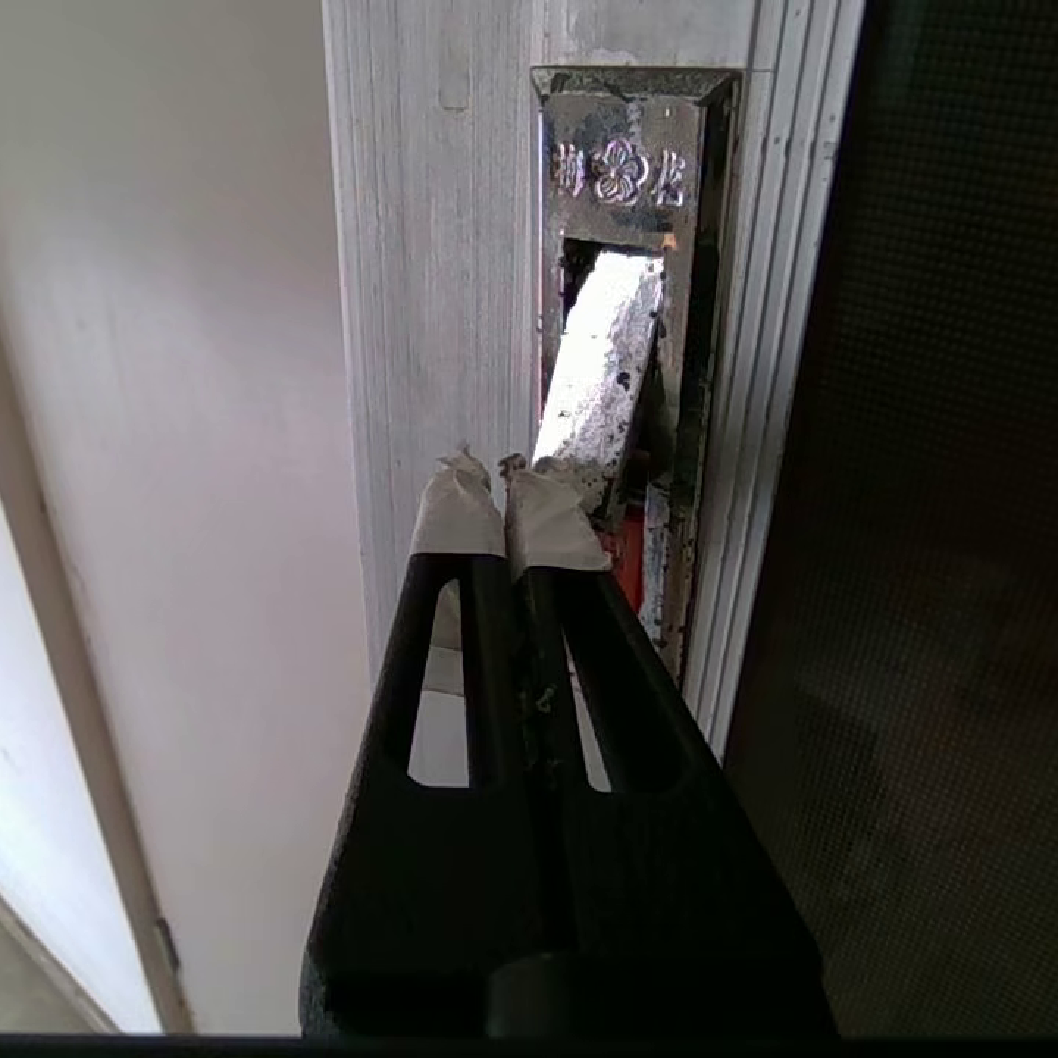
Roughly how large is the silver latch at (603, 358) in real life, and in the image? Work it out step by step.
Actual size ≈ 3.1 cm
Endpoints: (576, 467), (629, 255)
Apparent size = sqrt((629 - 576)^2 + (467 - 255)^2) = 219 px
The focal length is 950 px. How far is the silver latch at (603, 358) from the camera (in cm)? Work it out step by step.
Depth = focal length * actual size / apparent size = 950 * 3.1 / 219 = 13.4 cm
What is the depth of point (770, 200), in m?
0.124
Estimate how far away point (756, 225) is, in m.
0.126
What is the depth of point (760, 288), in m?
0.130
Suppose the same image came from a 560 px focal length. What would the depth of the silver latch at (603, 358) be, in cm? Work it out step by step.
Depth = focal length * actual size / apparent size = 560 * 3.1 / 219 = 7.9 cm
